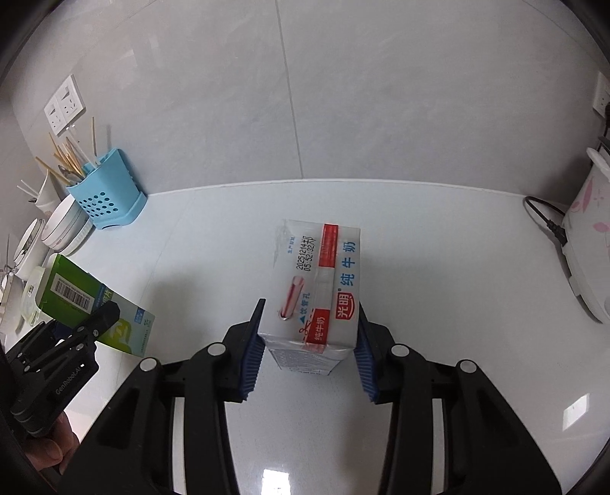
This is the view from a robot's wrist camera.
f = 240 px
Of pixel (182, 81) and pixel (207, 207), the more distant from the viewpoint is pixel (207, 207).
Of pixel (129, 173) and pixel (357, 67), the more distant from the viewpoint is pixel (129, 173).
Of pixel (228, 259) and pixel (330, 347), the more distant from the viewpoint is pixel (228, 259).
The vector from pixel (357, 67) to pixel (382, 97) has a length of 5cm.
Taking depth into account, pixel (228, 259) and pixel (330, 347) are 22cm apart.
